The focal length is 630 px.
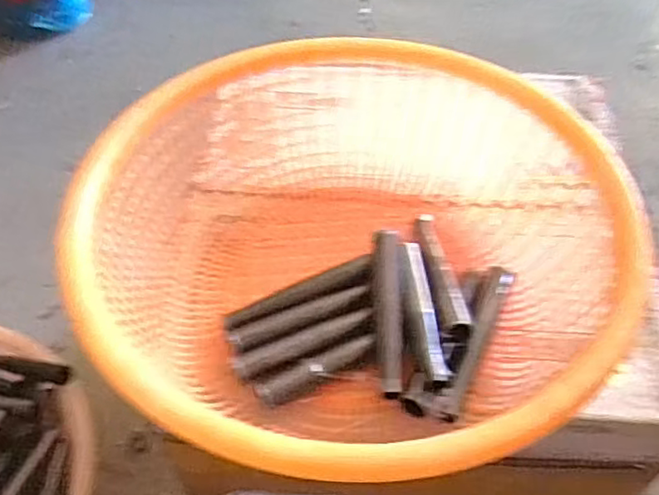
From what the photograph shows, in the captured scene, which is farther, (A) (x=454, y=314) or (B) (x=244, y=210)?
(B) (x=244, y=210)

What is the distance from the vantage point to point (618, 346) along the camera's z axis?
37.2 cm

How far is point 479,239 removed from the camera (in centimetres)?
59.0

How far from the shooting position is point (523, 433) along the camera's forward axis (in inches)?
13.69

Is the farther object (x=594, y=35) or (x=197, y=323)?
(x=594, y=35)

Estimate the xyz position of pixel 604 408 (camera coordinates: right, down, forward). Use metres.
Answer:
(0.217, 0.126, 0.497)

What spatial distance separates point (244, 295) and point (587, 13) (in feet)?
3.726

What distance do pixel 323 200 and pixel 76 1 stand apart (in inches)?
38.71

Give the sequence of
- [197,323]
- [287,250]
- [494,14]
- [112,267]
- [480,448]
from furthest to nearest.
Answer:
[494,14]
[287,250]
[197,323]
[112,267]
[480,448]

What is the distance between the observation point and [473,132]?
0.597 m

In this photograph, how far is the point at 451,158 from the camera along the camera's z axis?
0.616 meters

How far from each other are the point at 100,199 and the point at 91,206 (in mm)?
15

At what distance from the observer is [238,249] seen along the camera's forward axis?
1.945 feet

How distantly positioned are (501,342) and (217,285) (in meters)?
0.252

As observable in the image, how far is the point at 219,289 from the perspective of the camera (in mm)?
567

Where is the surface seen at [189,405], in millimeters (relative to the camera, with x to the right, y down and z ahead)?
(-79, 89, 354)

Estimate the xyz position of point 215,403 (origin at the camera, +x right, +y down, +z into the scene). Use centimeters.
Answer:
(-8.6, 11.8, 47.5)

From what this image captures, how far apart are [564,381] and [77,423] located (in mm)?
515

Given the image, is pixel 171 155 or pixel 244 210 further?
pixel 244 210

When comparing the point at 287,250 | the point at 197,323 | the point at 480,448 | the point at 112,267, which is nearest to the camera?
the point at 480,448

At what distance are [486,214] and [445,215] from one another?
0.039m

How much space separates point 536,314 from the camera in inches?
20.55

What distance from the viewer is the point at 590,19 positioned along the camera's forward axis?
4.410 ft
